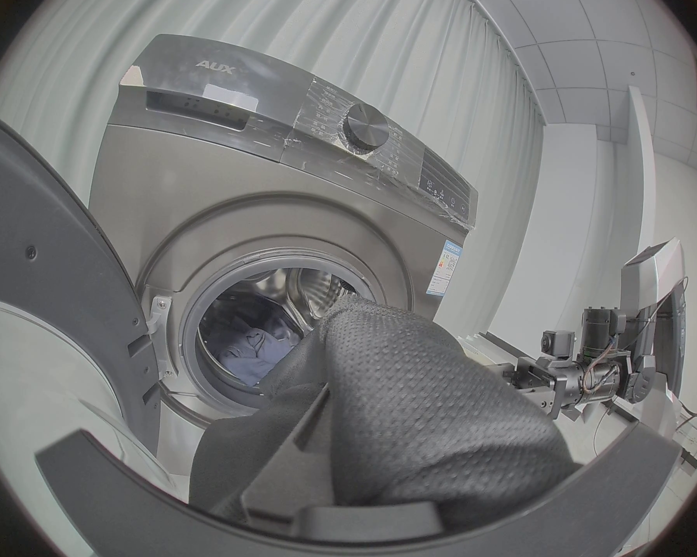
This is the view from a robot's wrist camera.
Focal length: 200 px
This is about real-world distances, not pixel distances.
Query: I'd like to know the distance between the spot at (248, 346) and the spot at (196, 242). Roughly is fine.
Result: 35 cm
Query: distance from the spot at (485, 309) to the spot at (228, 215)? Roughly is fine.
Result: 235 cm
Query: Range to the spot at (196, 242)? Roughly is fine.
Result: 19 cm
